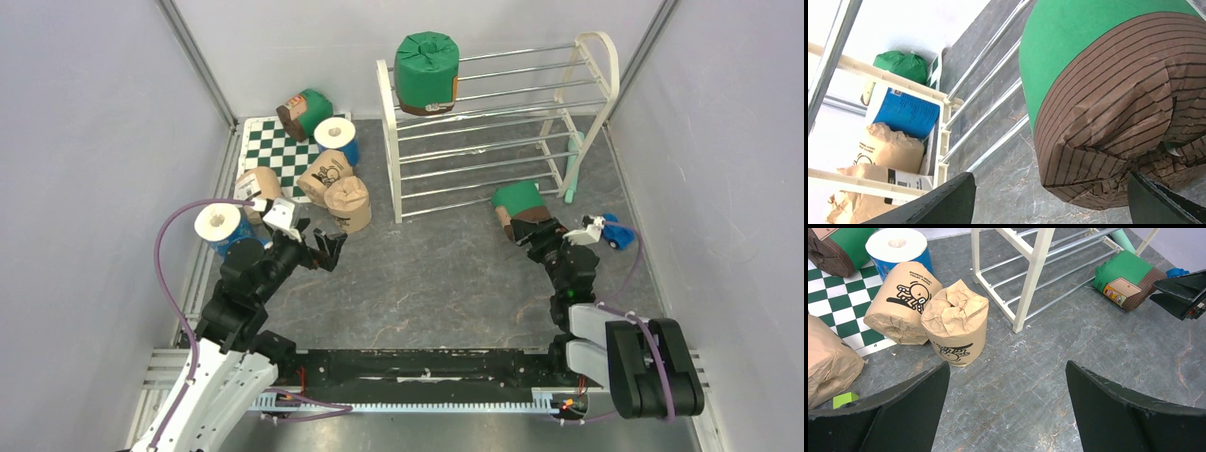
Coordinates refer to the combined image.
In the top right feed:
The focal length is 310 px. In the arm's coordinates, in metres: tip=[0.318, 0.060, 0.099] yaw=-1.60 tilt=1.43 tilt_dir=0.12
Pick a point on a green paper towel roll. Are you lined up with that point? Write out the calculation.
Green paper towel roll: pixel (1124, 77)
Where the gripper would land if lowered straight down: (1055, 180)
Gap right in the image ≈ 0.053 m
Gap up in the image ≈ 0.024 m
Image right, in the arm's axes = (cos(yaw), sin(yaw)) = (cos(-1.60), sin(-1.60)) = (-0.029, -1.000)
Image up, in the arm's axes = (-sin(yaw), cos(yaw)) = (1.000, -0.029)
Move = gap right × image right + gap up × image up = 0.053 × (-0.029, -1.000) + 0.024 × (1.000, -0.029) = (0.022, -0.054) m
Goal = tip + move = (0.318, 0.060) + (0.022, -0.054) = (0.340, 0.006) m
Distance to move = √(0.022² + (-0.054)²) = 0.058 m
Lined up (within 0.02 m)? 0.058 ≥ 0.02, so no
